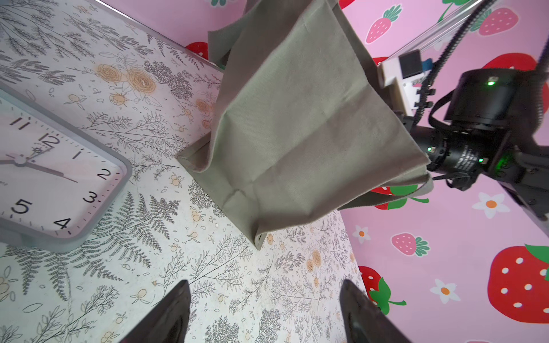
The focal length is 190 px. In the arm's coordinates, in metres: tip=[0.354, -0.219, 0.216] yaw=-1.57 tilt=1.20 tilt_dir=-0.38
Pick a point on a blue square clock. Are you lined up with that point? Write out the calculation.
Blue square clock: pixel (53, 178)
Going straight down, the gripper lands at: (143, 301)
Offset right in the picture: about -0.120 m
Offset up in the picture: about 0.101 m
Picture right, in the arm's axes = (cos(yaw), sin(yaw)) = (cos(-1.57), sin(-1.57)) = (0.001, -1.000)
Picture up, in the arm's axes = (-sin(yaw), cos(yaw)) = (1.000, 0.001)
Move = offset right * picture right + offset up * picture up = -0.120 * (0.001, -1.000) + 0.101 * (1.000, 0.001) = (0.101, 0.120) m
Goal = tip + move = (0.354, -0.219) + (0.101, 0.120) = (0.455, -0.099) m
Length of the move = sqrt(0.101^2 + 0.120^2) = 0.157 m
Lined up (within 0.02 m)? 0.157 >= 0.02, so no
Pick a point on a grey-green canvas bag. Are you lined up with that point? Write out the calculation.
Grey-green canvas bag: pixel (297, 133)
Going straight down, the gripper lands at: (143, 301)
Offset right in the picture: about 0.076 m
Offset up in the picture: about 0.169 m
Picture right, in the arm's axes = (cos(yaw), sin(yaw)) = (cos(-1.57), sin(-1.57)) = (0.001, -1.000)
Picture up, in the arm's axes = (-sin(yaw), cos(yaw)) = (1.000, 0.001)
Move = offset right * picture right + offset up * picture up = 0.076 * (0.001, -1.000) + 0.169 * (1.000, 0.001) = (0.169, -0.076) m
Goal = tip + move = (0.354, -0.219) + (0.169, -0.076) = (0.523, -0.295) m
Length of the move = sqrt(0.169^2 + (-0.076)^2) = 0.185 m
Lined up (within 0.02 m)? 0.185 >= 0.02, so no
